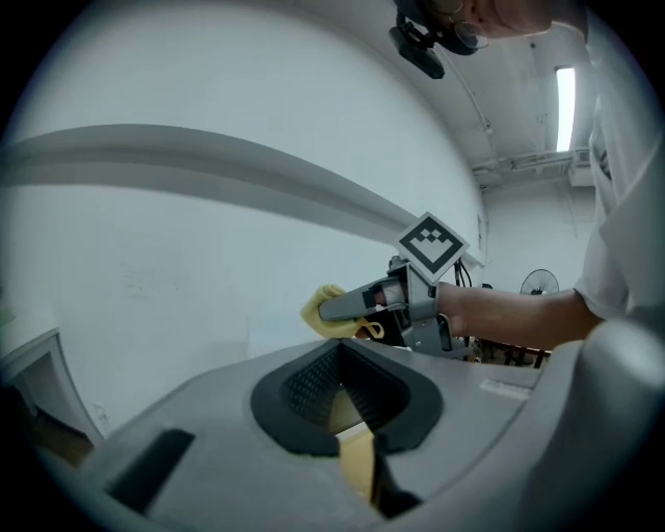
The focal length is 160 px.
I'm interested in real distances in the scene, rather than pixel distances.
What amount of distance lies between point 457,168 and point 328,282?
2091 millimetres

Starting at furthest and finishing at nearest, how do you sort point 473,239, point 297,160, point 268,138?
point 473,239 > point 297,160 > point 268,138

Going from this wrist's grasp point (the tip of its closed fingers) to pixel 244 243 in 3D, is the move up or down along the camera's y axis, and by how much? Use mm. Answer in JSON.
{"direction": "up", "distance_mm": 132}

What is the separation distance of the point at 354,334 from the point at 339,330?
0.84 inches

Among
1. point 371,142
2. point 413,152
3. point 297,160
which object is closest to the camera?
point 297,160

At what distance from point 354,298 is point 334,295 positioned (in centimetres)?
3.3

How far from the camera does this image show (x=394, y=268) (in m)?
0.165

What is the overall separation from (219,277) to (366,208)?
752 millimetres

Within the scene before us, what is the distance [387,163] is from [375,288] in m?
0.786

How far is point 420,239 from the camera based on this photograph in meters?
0.155

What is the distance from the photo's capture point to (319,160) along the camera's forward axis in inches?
19.36

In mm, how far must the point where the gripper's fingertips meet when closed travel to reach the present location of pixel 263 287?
524

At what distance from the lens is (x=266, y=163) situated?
478 millimetres

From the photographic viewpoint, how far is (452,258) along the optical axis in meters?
0.138

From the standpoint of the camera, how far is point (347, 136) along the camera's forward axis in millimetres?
560

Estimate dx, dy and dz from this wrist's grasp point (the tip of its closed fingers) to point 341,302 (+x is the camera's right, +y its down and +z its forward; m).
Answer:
(0.001, -0.008, 0.076)

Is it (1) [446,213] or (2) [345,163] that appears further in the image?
(1) [446,213]

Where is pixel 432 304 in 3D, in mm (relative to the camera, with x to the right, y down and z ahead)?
(96, 39, 136)

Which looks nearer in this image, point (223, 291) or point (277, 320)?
point (223, 291)

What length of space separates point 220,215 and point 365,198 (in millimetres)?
615

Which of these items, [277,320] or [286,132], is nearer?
[286,132]

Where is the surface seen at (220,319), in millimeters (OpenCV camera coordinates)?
(-404, 193, 472)

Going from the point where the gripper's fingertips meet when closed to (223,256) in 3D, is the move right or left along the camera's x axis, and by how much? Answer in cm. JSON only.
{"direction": "left", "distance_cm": 39.4}

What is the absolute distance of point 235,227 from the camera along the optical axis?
50.0cm

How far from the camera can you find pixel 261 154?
0.427 metres

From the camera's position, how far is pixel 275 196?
57.2cm

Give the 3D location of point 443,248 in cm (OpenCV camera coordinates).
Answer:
(11.4, -1.7, 14.4)
